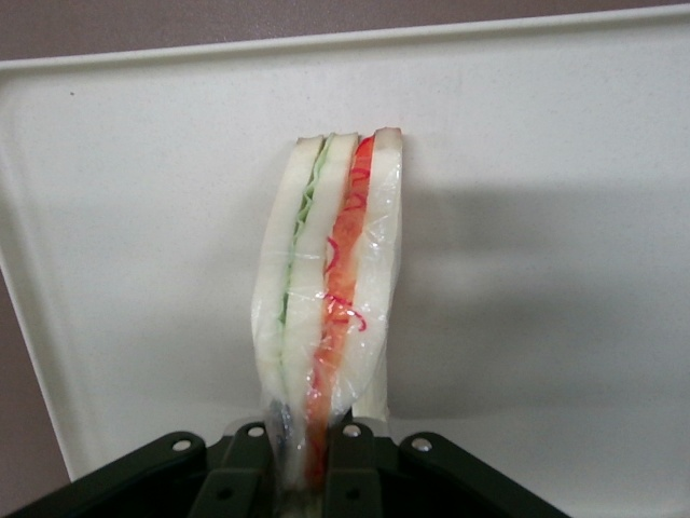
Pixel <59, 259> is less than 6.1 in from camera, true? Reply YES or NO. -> NO
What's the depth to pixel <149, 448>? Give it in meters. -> 0.109 m, roughly.
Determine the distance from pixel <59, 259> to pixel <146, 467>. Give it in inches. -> Looks like 6.7 in.
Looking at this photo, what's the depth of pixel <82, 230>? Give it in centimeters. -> Somewhere near 21.6 cm.
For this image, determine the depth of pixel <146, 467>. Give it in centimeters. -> I'd say 10.0 cm.
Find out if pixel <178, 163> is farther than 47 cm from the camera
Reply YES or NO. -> NO
